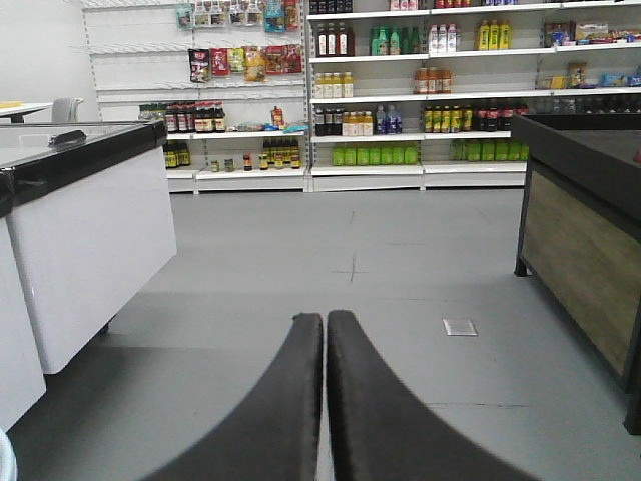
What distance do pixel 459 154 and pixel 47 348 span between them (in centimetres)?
350.0

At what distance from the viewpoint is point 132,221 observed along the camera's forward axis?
5.246 ft

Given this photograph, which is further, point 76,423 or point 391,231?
point 391,231

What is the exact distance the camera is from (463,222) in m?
3.152

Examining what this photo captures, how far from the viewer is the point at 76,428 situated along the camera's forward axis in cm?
151.8

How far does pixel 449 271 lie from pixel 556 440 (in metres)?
1.141

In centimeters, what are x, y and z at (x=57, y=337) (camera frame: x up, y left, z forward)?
(-27.3, 63.8, 122.4)

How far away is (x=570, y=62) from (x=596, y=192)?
9.687 ft

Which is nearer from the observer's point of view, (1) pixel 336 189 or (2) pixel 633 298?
(2) pixel 633 298

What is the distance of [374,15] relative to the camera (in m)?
3.689

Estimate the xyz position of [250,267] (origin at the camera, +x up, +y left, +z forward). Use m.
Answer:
(-0.220, 0.358, 2.627)

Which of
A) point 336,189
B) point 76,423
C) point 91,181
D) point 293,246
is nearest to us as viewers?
point 91,181

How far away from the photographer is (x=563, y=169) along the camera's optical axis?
164.7 centimetres

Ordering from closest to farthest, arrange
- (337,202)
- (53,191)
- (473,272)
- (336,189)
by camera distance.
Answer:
(53,191) → (473,272) → (337,202) → (336,189)

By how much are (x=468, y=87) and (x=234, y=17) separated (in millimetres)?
1960

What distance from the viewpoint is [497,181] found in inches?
151.07

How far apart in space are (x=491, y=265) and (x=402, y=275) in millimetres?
470

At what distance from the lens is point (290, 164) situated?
4.149m

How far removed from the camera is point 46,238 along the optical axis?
1.172 m

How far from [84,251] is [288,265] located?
1.390 m

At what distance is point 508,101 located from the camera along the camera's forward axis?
12.935 feet

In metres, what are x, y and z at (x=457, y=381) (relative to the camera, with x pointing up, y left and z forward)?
(-0.516, -0.459, 1.649)

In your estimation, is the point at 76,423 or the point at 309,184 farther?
the point at 309,184
